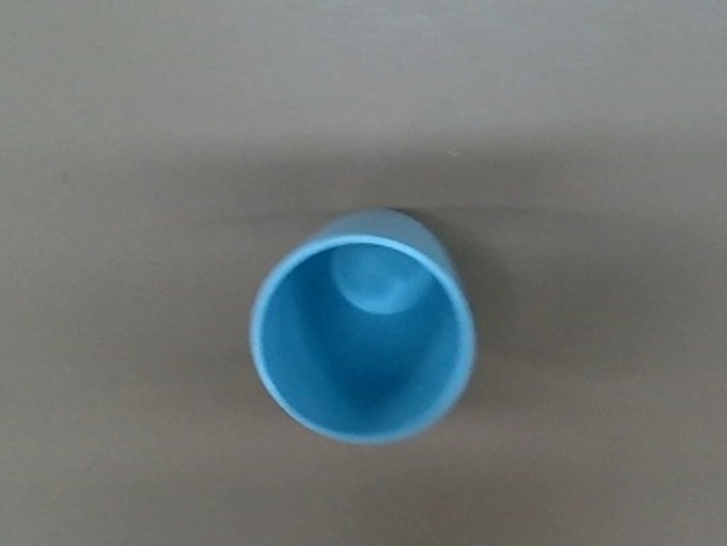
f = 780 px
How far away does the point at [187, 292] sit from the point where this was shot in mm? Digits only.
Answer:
392
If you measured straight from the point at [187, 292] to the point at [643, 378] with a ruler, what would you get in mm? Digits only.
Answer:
232
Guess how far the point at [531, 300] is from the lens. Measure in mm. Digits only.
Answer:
377
